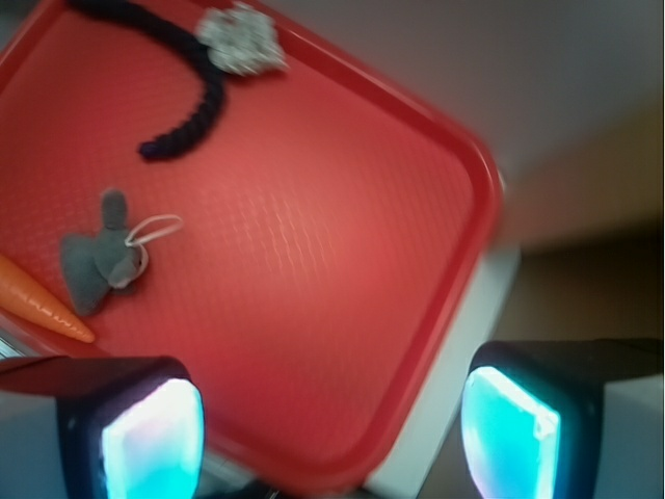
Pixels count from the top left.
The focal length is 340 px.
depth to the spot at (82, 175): 26.1 cm
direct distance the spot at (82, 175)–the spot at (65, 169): 1.4 cm
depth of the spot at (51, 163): 25.8 cm
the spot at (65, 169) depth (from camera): 25.9 cm
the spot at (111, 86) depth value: 27.2 cm
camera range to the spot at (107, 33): 27.6 cm
